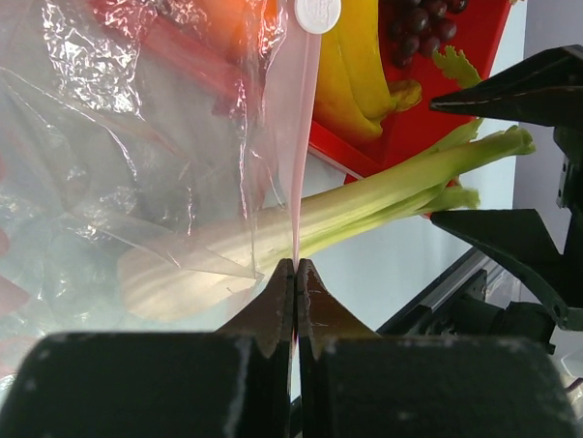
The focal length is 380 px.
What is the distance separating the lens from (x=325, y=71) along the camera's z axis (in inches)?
9.54

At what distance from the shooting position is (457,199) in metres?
0.284

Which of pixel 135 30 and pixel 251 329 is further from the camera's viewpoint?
pixel 135 30

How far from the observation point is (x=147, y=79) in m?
0.215

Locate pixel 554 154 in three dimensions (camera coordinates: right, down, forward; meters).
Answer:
(0.478, -0.118, 0.670)

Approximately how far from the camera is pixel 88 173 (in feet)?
0.696

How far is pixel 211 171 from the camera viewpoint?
0.792 ft

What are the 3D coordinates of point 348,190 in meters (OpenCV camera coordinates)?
(0.035, -0.017, 0.228)

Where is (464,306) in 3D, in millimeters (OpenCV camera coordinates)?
(264, 134, 566)

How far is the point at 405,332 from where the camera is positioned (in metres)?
0.500

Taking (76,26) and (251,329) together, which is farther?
(76,26)

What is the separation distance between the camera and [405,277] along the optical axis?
1.571 feet

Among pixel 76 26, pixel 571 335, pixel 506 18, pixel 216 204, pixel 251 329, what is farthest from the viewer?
pixel 571 335

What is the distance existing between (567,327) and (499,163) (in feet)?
1.519

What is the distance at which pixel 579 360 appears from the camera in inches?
17.16

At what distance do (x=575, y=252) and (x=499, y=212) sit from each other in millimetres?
68

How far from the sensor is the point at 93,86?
0.661ft

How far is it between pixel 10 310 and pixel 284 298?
183 mm

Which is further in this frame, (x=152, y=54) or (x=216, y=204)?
(x=216, y=204)

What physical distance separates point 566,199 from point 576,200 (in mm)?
21

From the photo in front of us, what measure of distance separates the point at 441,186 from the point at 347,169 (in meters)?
0.067

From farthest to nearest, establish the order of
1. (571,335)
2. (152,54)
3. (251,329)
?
(571,335)
(152,54)
(251,329)

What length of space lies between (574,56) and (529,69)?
0.025 m
